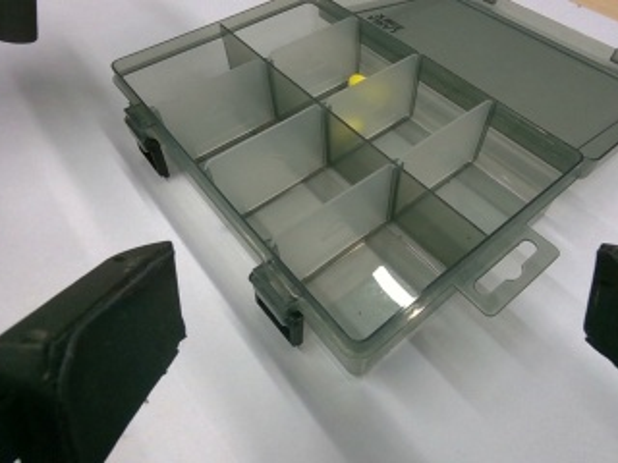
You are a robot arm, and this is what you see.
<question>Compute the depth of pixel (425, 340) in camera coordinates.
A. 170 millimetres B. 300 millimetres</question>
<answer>A</answer>
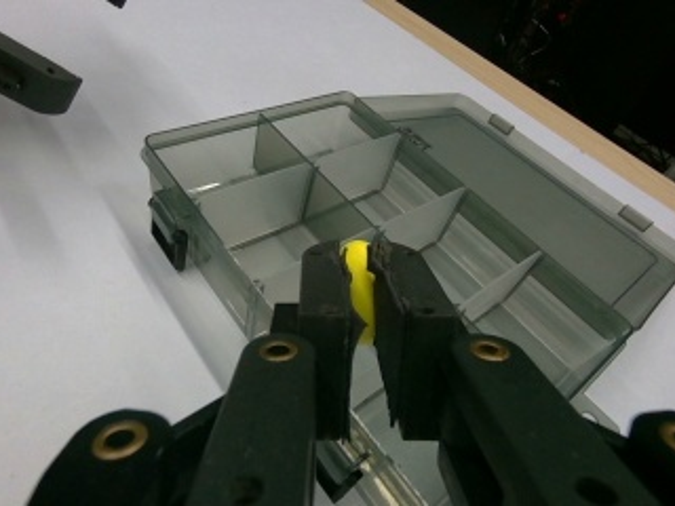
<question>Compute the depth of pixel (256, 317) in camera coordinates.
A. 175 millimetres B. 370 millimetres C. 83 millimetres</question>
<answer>A</answer>
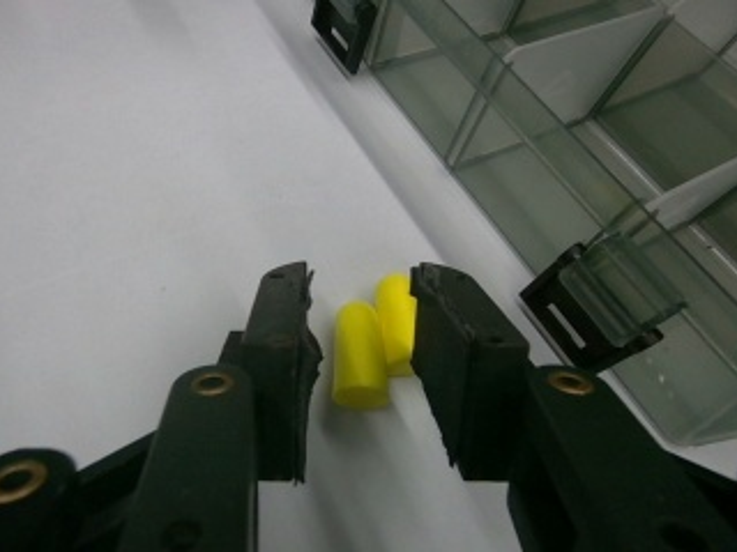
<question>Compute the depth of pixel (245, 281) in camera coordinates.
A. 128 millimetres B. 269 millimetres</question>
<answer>A</answer>
